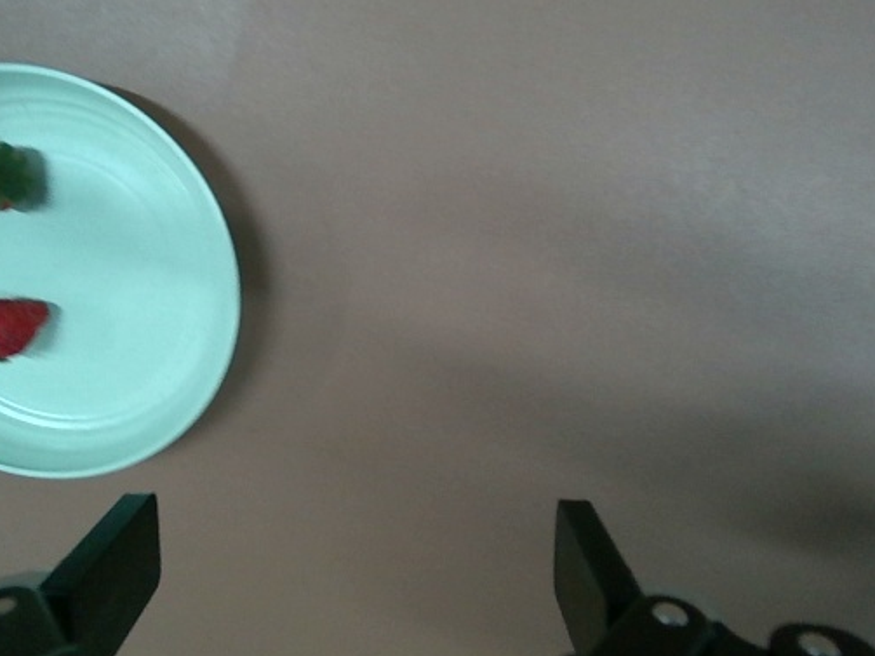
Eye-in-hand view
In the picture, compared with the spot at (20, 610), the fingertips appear higher.
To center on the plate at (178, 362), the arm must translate left.
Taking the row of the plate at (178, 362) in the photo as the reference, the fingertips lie below it.
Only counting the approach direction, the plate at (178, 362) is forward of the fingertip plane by 6.7 inches.
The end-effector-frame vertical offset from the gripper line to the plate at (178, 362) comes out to 0.3 inches up.
